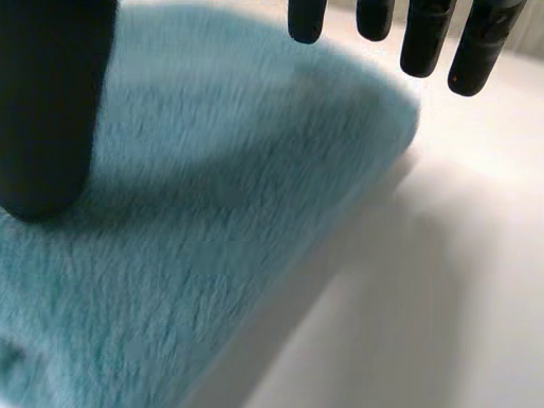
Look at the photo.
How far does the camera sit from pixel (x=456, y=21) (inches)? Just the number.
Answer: 22.3
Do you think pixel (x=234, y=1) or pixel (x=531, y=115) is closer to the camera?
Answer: pixel (x=531, y=115)
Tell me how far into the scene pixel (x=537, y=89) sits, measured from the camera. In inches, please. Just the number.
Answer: 16.3
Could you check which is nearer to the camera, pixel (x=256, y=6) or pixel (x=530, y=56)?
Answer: pixel (x=530, y=56)
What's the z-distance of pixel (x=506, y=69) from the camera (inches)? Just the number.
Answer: 18.6
